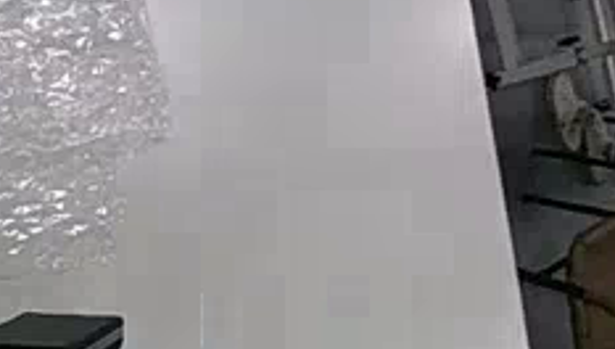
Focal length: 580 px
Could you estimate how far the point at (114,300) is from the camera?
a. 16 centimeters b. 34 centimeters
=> b
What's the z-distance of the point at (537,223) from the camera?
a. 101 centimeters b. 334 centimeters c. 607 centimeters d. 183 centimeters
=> d
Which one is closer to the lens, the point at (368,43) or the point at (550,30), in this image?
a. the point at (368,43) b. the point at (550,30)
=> a
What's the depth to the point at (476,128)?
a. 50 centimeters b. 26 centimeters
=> a
